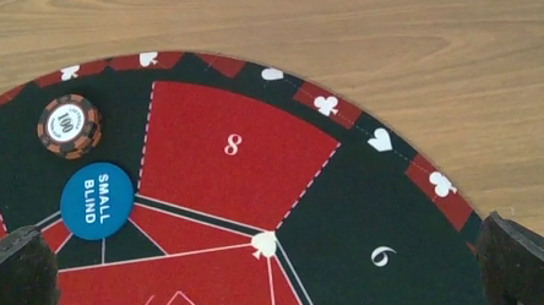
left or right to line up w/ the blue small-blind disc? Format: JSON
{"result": "left"}
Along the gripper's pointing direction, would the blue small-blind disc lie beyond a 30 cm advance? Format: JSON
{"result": false}
